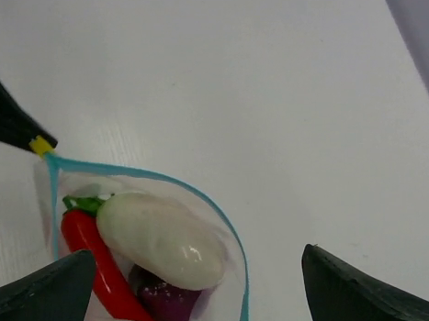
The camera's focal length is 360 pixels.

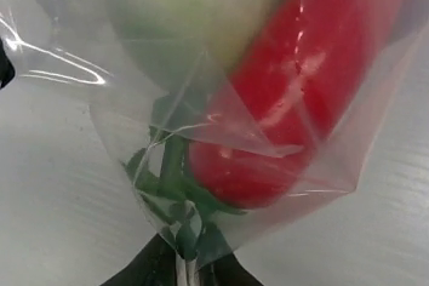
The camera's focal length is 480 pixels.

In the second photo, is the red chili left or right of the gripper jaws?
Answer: right
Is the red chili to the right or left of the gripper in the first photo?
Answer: left
